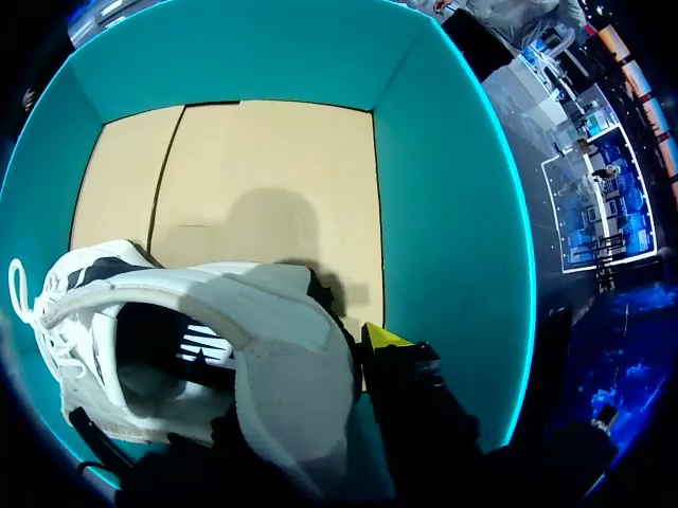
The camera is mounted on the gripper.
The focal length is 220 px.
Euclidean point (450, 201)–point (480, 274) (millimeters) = 44
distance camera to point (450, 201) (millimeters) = 113
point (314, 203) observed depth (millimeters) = 188
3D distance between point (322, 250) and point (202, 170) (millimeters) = 131
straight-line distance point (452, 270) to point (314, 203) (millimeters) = 124
